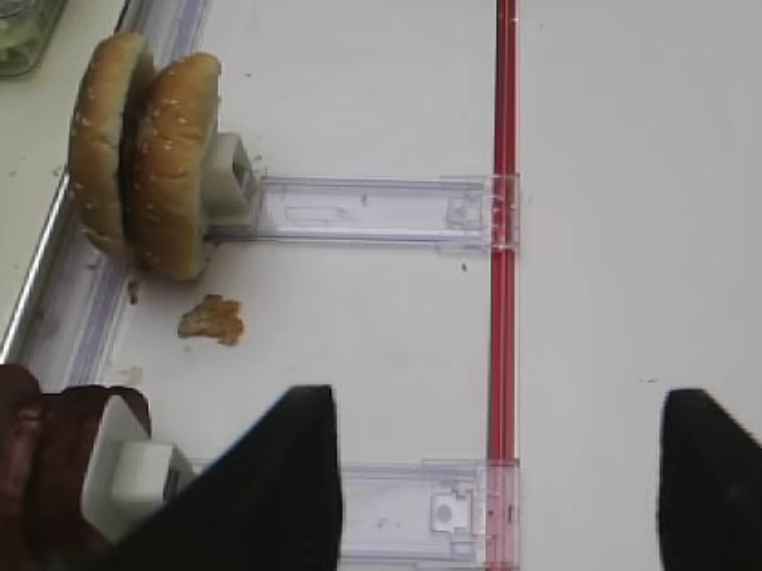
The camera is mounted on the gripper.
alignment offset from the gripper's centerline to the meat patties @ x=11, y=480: Left by 0.15 metres, down by 0.10 metres.
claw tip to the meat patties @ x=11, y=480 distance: 0.22 metres.
